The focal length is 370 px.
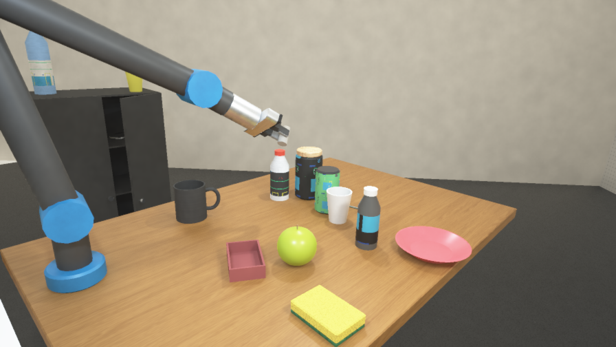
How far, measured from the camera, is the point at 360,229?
2.775 feet

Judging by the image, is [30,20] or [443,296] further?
[443,296]

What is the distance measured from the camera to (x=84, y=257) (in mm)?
693

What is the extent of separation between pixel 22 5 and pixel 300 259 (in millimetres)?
617

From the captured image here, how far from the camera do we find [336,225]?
3.183ft

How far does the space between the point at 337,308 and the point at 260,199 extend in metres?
0.55

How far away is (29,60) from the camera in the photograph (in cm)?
172.8

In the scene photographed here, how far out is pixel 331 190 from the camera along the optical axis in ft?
3.27

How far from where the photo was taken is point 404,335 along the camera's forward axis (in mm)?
1779

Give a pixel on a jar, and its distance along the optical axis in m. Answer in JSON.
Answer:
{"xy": [306, 171], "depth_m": 1.092}

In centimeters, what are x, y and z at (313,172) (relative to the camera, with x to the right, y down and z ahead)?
(1.5, -0.3, 109.4)

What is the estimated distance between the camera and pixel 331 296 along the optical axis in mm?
652

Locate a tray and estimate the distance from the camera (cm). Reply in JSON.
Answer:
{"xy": [244, 259], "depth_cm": 79.8}

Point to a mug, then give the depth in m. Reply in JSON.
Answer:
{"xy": [192, 201], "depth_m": 0.939}

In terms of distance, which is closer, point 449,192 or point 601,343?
point 449,192

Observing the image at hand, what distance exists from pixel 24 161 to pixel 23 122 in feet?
0.21

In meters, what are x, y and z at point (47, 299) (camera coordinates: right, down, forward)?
(-0.460, 0.221, 0.661)

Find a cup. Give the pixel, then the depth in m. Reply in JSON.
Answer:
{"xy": [338, 204], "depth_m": 0.952}

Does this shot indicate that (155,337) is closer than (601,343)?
Yes

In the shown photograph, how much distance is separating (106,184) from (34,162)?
1.44 m

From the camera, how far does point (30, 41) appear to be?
1.70 metres
